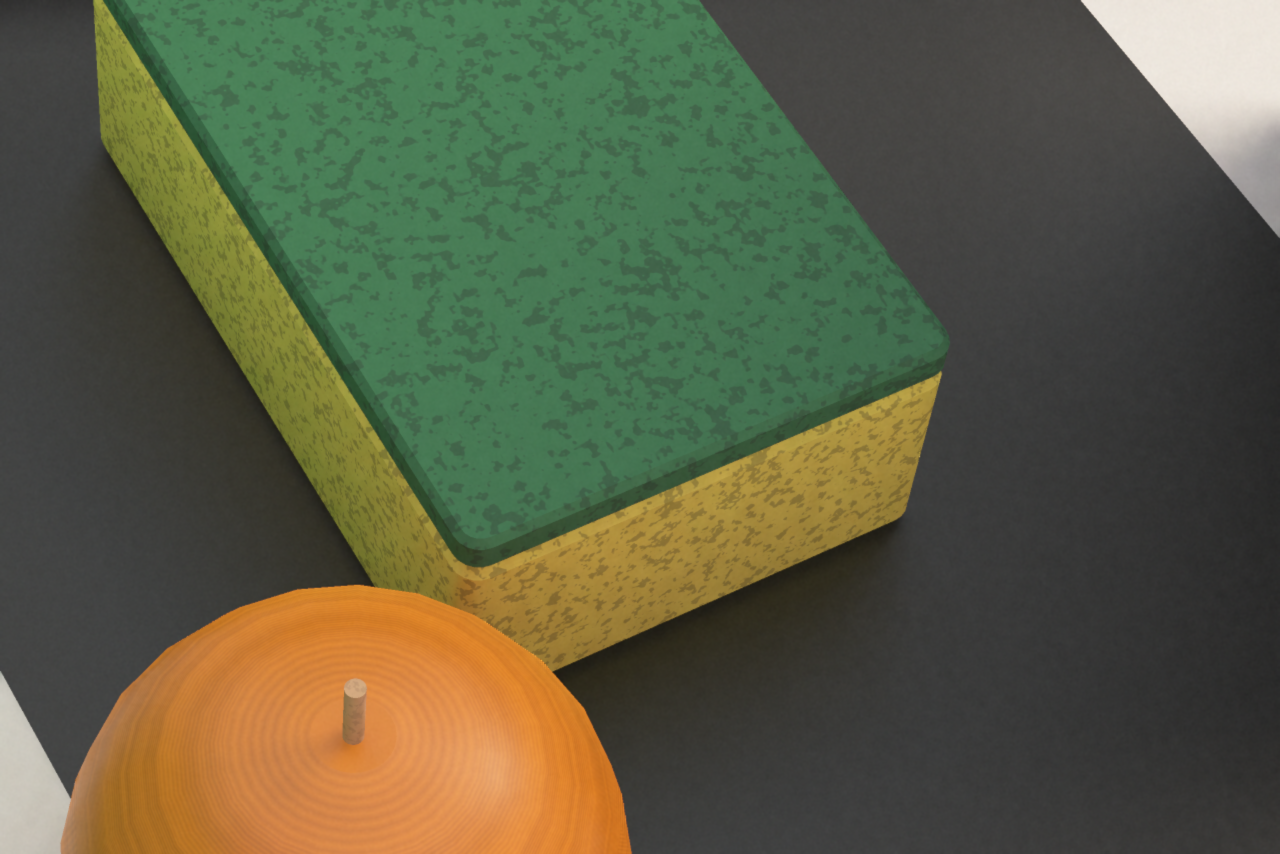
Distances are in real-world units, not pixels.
distance from point (709, 744) to point (118, 666): 80 mm
point (709, 744) distance from lens: 471 mm
point (573, 687) ↔ point (551, 490) distance: 41 mm
point (421, 274) distance from lens: 462 mm
farther object (point (203, 684) | point (118, 666)): Point (118, 666)
depth reading for point (250, 589): 479 mm
measured depth of point (551, 490): 443 mm
